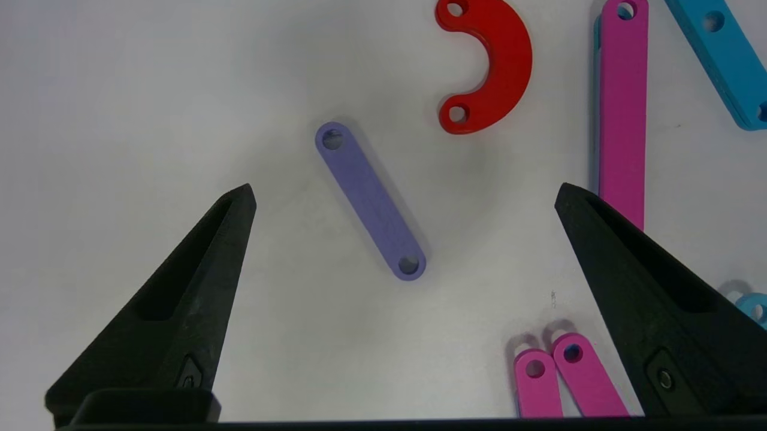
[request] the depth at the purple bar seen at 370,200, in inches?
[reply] 7.4 inches
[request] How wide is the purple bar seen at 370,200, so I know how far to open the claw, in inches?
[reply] 0.7 inches
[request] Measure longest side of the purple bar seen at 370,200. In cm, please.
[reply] 8.8 centimeters
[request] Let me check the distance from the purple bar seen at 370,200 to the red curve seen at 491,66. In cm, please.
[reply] 8.8 centimeters
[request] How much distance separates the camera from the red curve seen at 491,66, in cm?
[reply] 18.8 centimeters
